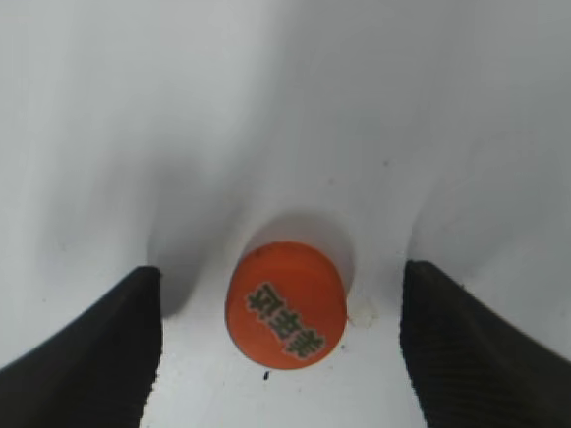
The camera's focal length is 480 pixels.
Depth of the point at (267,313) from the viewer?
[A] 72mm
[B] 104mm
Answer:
B
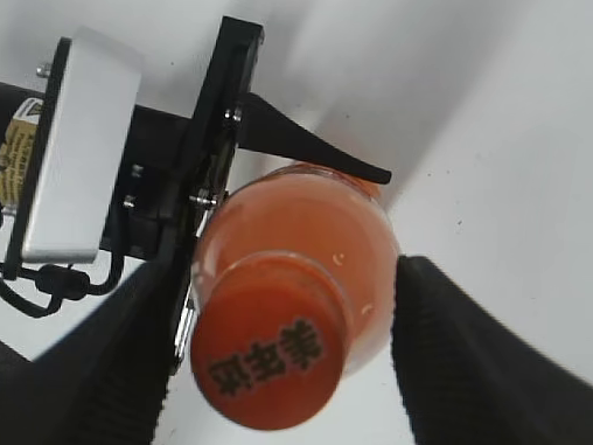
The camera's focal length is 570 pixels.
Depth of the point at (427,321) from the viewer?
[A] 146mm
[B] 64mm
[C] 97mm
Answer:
C
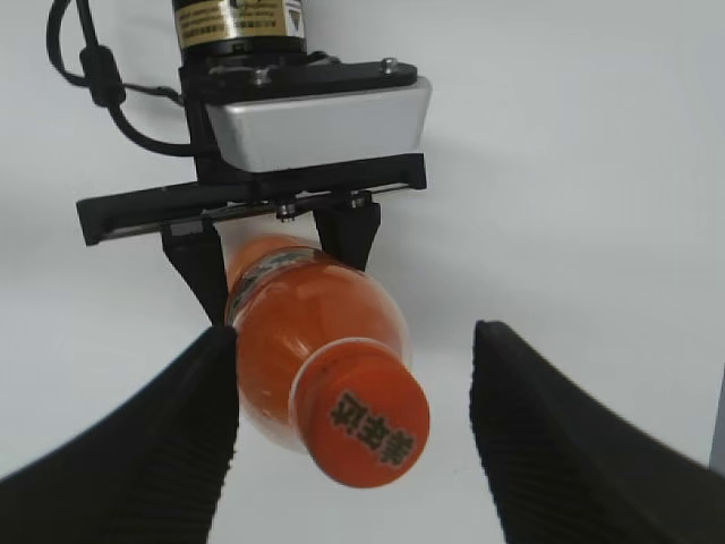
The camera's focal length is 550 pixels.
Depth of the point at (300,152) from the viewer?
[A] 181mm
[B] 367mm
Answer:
A
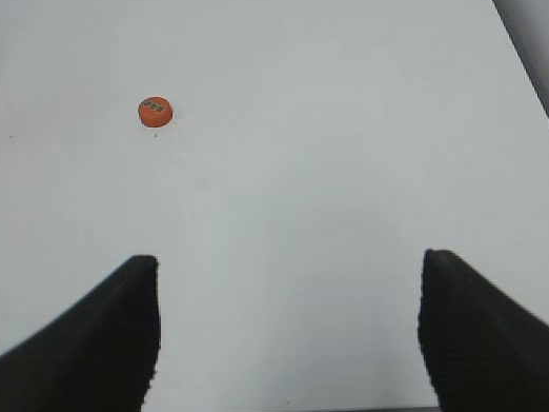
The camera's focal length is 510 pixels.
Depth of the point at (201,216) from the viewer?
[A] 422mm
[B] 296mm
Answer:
A
